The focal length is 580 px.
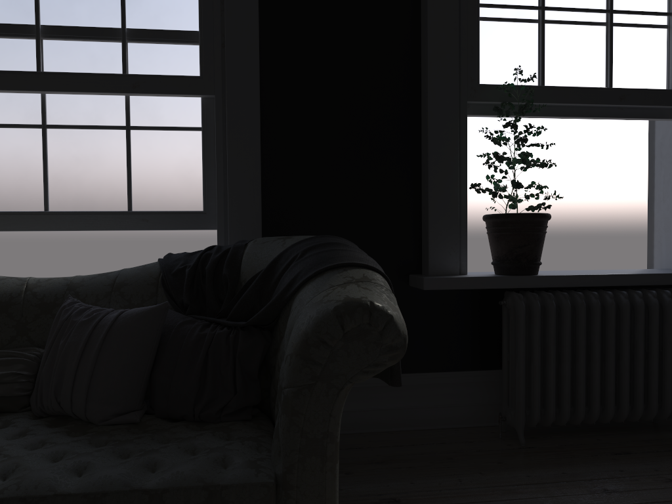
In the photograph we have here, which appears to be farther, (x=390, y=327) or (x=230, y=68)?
(x=230, y=68)

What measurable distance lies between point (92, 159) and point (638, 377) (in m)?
3.21

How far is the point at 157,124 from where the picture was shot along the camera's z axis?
3.16 m

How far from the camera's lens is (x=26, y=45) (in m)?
3.01

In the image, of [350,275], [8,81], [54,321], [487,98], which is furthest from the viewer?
[487,98]

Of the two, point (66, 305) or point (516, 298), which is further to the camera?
point (516, 298)

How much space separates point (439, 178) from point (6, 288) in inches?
87.8

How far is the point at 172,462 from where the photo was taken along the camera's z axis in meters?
1.76

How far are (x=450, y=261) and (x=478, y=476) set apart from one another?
1.16 meters

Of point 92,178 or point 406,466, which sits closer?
point 406,466

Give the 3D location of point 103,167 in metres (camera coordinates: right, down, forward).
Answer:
(-1.25, -0.52, 3.13)

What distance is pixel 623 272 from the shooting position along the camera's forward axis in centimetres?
341

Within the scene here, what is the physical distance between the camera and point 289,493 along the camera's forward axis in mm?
1678

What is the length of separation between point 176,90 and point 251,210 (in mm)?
747

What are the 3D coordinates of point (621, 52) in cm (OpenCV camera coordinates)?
(170, -125, 346)

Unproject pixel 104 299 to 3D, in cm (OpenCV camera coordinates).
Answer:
(-101, 16, 255)

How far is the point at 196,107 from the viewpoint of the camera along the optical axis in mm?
3189

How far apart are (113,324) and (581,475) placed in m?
2.21

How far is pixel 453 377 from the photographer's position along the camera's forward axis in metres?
3.46

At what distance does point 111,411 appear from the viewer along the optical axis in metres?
2.11

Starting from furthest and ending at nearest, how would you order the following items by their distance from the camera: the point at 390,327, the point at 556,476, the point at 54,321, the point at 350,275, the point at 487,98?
the point at 487,98 → the point at 556,476 → the point at 54,321 → the point at 350,275 → the point at 390,327

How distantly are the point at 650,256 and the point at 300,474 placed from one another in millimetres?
3267

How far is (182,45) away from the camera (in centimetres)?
311
